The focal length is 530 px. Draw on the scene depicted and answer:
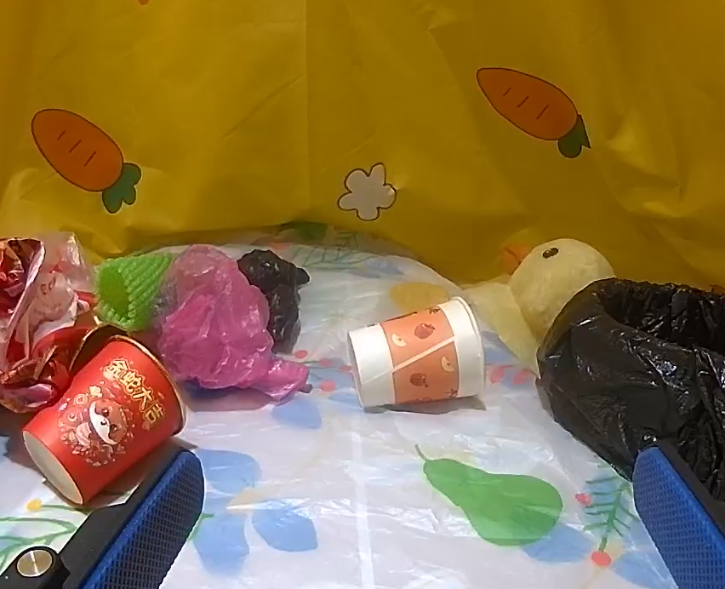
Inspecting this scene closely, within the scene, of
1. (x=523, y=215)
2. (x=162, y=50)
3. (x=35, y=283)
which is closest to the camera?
(x=35, y=283)

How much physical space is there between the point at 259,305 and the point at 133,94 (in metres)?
0.348

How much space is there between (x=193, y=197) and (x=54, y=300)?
0.309 meters

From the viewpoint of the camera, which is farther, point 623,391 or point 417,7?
point 417,7

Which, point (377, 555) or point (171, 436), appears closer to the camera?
point (377, 555)

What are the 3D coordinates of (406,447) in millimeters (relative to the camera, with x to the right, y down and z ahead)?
(26, 93, 311)

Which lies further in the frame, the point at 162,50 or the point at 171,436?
the point at 162,50

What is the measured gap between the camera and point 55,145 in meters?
0.539

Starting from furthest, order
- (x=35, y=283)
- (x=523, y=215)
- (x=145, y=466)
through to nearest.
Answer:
(x=523, y=215)
(x=145, y=466)
(x=35, y=283)

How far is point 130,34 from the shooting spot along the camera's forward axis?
1.663ft

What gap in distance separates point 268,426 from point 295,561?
0.381 feet

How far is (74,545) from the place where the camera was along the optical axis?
0.243ft

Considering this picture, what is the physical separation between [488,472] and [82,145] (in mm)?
570

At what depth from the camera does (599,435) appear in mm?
286

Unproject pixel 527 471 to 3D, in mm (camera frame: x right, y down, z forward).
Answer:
(94, 103, 282)

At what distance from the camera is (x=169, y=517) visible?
9.5cm

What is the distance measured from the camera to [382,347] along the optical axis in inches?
13.15

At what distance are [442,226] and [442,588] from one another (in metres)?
0.477

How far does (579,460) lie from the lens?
0.288 m

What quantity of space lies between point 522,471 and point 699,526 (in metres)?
0.225

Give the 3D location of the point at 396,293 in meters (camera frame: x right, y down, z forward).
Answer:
(0.033, -0.001, 0.511)

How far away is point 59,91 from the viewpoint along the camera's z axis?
518 mm

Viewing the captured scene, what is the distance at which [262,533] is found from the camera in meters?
0.242
